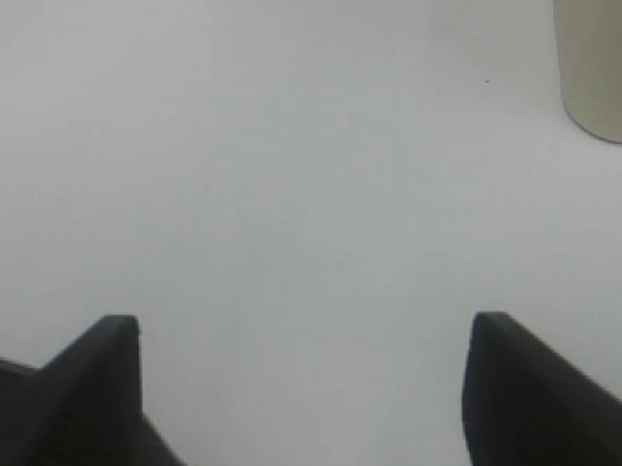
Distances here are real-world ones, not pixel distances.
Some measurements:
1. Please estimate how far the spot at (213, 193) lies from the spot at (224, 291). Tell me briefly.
~2.4 inches
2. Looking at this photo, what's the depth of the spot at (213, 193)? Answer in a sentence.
The depth is 15.4 inches.
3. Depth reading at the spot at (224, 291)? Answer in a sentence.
It's 14.2 inches away.
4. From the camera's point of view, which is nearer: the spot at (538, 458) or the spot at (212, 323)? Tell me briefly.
Going with the spot at (538, 458).
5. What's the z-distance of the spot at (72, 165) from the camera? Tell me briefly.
15.5 inches or so.
